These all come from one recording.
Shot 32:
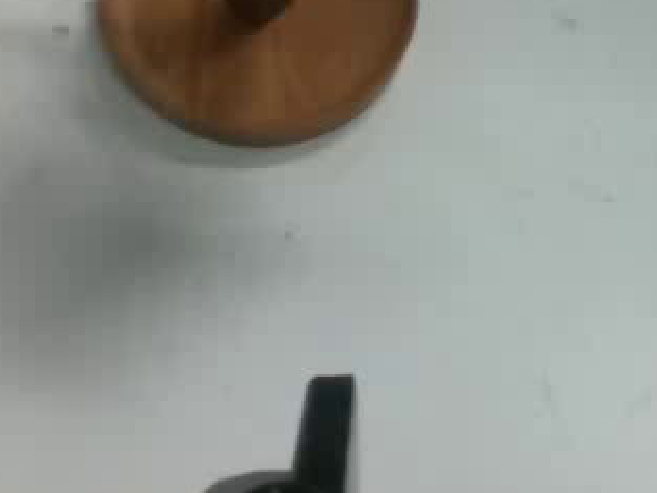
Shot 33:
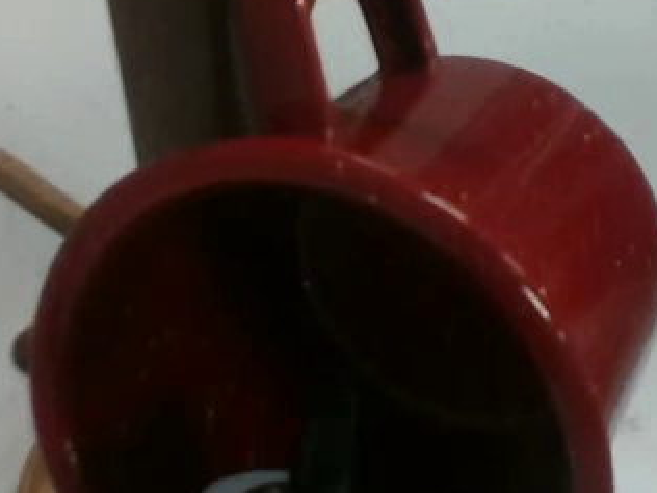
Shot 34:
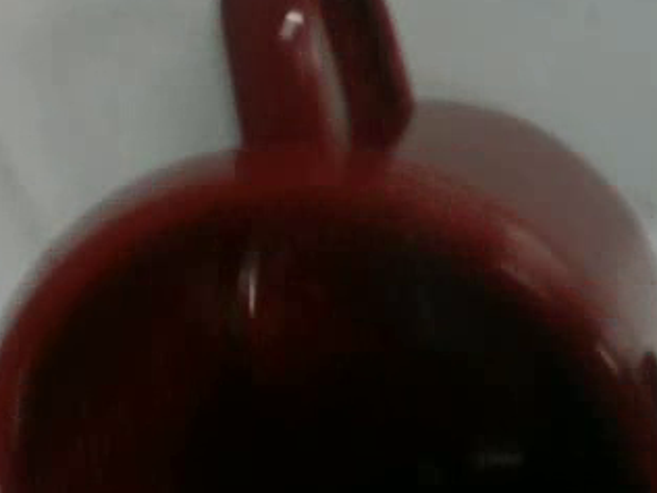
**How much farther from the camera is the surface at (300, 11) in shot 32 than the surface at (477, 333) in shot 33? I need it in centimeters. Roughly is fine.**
34

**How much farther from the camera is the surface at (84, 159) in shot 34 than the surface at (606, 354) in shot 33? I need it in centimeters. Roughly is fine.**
7

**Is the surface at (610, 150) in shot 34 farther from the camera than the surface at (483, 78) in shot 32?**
no

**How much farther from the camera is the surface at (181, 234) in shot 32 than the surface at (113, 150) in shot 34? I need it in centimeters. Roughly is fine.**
30

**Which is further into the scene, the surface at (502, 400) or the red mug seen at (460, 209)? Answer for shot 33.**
surface at (502, 400)

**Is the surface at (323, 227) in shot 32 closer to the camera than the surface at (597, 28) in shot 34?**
no

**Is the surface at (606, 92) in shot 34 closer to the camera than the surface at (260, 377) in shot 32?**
yes

